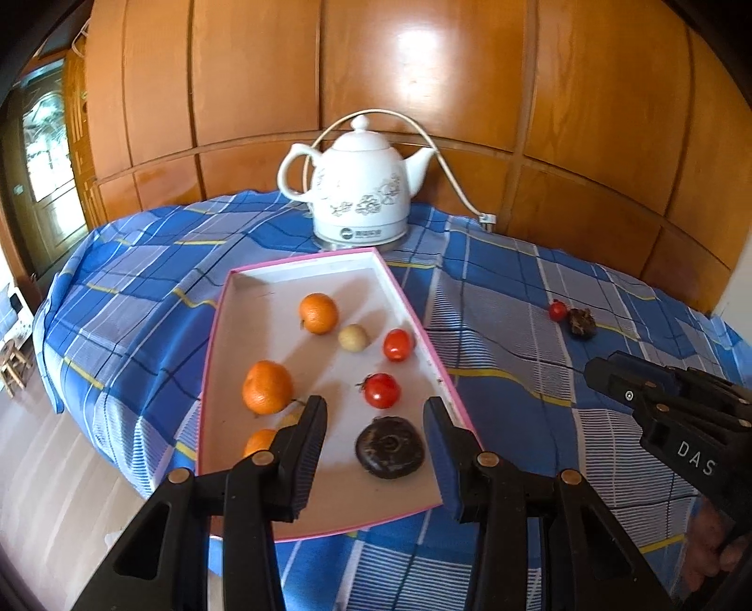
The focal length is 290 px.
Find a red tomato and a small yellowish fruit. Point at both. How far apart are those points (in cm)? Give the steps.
Red tomato: pixel (379, 389), depth ≈ 21.3 cm
Small yellowish fruit: pixel (353, 338), depth ≈ 25.5 cm
Gap in the image plane ≈ 4.3 cm
Depth gap = 25.5 - 21.3 = 4.2 cm
Straight-line distance = √(gap in the image plane² + depth gap²) = √(4.3² + 4.2²) = 6.0 cm
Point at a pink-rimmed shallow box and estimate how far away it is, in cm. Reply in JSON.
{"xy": [257, 323], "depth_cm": 29.5}
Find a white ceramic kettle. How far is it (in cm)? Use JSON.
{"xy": [361, 189], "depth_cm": 34.8}
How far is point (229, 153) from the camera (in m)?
0.56
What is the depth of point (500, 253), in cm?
43.7
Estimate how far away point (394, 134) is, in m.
0.46
